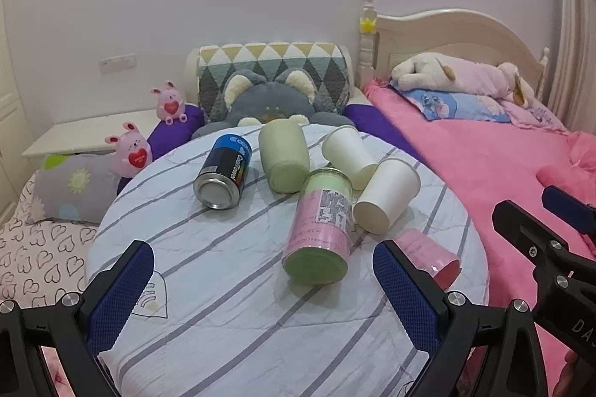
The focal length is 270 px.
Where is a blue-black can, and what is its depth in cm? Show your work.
Position in the image: (218, 186)
Edge pixels: (203, 164), (245, 178)
Apparent size = sqrt((245 - 203)^2 + (178 - 164)^2) = 44 px
Actual size ≈ 6.0 cm
Depth = focal length * actual size / apparent size = 270 * 6.0 / 44 = 36.8 cm
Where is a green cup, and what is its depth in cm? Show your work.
Position in the image: (285, 157)
Edge pixels: (260, 161), (308, 151)
Apparent size = sqrt((308 - 260)^2 + (161 - 151)^2) = 49 px
Actual size ≈ 7.0 cm
Depth = focal length * actual size / apparent size = 270 * 7.0 / 49 = 38.6 cm
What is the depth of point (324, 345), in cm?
19.8
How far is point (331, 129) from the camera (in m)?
0.555
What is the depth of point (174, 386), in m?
0.163
